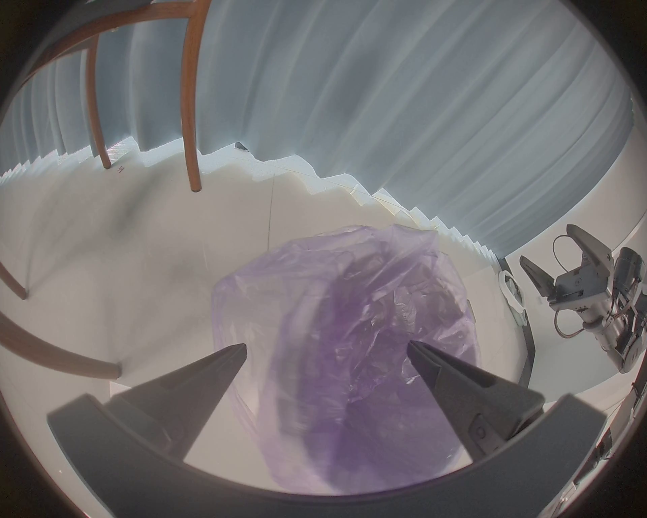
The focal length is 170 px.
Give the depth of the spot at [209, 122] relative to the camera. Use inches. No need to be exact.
13 in

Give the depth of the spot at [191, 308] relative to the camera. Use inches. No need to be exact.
10 in

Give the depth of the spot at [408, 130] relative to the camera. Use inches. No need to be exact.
17 in

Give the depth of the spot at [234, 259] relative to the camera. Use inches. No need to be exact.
13 in

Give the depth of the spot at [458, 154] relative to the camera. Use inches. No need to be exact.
19 in

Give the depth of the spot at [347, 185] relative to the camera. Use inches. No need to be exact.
26 in

